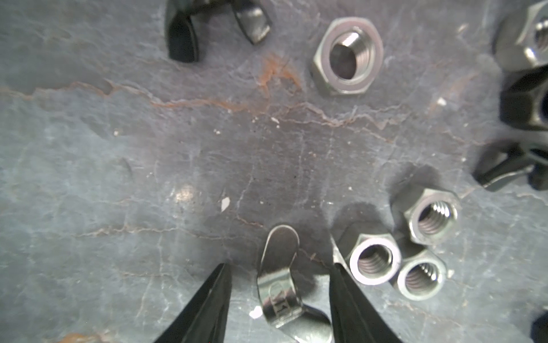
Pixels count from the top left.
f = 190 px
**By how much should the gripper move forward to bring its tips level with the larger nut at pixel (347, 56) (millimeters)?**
27

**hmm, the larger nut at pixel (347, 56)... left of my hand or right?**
right

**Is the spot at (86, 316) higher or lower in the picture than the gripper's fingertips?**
lower

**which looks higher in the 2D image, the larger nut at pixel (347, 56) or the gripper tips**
the larger nut at pixel (347, 56)

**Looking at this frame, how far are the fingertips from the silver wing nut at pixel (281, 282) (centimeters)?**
0.5

